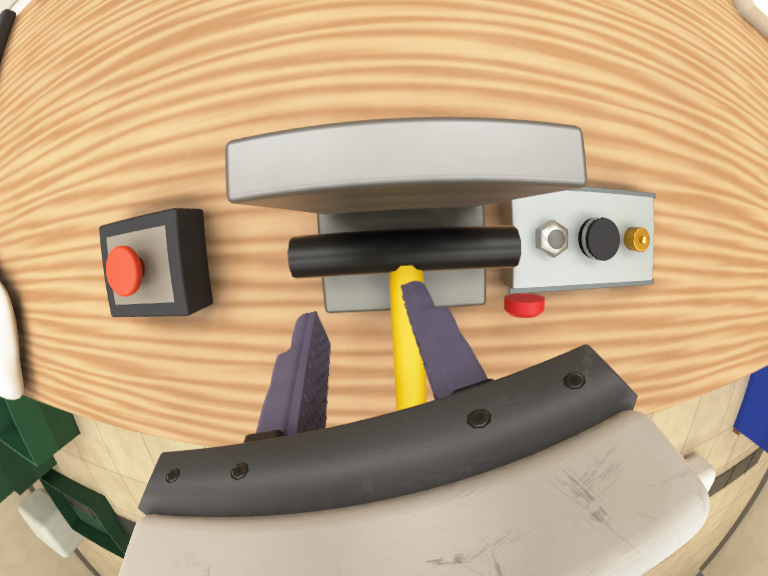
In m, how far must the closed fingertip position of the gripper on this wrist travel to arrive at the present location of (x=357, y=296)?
0.10

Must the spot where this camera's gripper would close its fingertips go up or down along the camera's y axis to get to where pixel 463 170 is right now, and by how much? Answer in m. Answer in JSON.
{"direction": "up", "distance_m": 0.048}

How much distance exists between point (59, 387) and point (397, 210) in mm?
704

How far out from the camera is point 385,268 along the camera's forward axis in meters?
0.20

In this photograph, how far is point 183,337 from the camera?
35.2 centimetres

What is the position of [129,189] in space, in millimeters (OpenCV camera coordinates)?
(-327, -126, 317)

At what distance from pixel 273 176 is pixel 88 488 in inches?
124.93

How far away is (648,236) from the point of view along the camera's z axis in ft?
0.87

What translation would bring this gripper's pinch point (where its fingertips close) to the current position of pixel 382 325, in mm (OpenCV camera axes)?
(8, 26, 188)

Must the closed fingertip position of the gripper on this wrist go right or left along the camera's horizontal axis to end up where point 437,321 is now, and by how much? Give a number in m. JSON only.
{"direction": "right", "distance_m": 0.028}

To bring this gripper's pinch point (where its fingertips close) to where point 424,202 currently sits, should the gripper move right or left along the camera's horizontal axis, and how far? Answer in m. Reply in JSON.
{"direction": "right", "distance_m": 0.031}

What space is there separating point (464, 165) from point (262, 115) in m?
0.30

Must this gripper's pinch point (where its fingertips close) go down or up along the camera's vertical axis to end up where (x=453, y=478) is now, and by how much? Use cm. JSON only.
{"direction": "down", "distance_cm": 1.8}

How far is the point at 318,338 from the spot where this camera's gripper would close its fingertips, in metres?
0.03

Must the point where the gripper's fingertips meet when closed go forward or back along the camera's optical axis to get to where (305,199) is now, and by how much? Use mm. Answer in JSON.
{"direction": "back", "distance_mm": 41}

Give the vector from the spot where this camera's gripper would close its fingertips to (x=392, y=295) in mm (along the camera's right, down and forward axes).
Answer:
(15, -8, 54)

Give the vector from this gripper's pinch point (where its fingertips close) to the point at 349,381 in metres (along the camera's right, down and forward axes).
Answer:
(-0.029, 0.091, 0.202)

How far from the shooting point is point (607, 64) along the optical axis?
0.27 meters

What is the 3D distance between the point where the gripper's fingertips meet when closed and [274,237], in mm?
213

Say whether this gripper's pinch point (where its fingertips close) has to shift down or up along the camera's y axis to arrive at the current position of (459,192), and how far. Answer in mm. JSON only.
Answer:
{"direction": "up", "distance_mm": 49}
